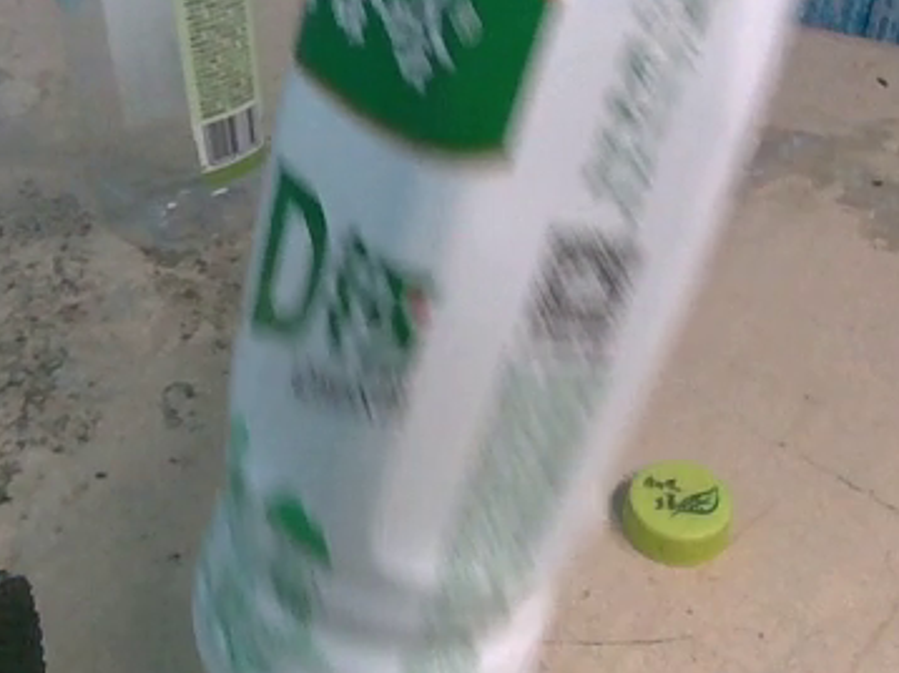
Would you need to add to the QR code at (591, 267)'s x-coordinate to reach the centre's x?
no
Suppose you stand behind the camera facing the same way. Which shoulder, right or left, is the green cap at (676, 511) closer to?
right
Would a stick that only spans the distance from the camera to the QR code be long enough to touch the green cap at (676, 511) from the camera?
no
